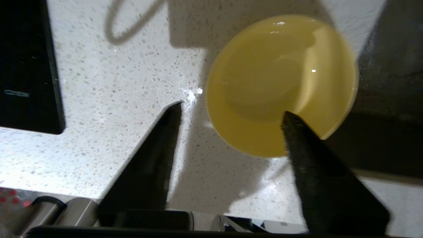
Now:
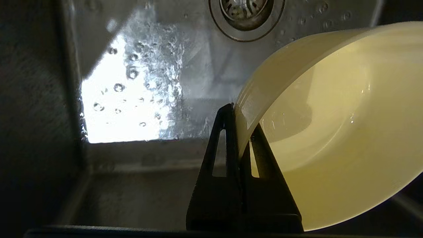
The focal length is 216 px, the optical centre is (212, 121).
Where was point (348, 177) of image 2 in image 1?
out of view
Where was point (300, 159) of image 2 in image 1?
out of view
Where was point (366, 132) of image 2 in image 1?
out of view
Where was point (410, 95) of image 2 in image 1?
out of view
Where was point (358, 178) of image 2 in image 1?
out of view
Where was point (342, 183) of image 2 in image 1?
out of view
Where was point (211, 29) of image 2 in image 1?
out of view
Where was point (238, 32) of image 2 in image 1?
out of view
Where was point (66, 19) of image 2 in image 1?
out of view
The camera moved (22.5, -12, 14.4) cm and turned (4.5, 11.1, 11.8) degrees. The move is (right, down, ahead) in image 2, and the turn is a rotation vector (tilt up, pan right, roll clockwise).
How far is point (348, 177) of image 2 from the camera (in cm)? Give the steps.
Same point in image 1: out of view, so can't triangulate
Estimated depth ≈ 15.5 cm
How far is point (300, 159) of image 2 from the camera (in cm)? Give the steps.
Same point in image 1: out of view, so can't triangulate
Estimated depth ≈ 17.2 cm
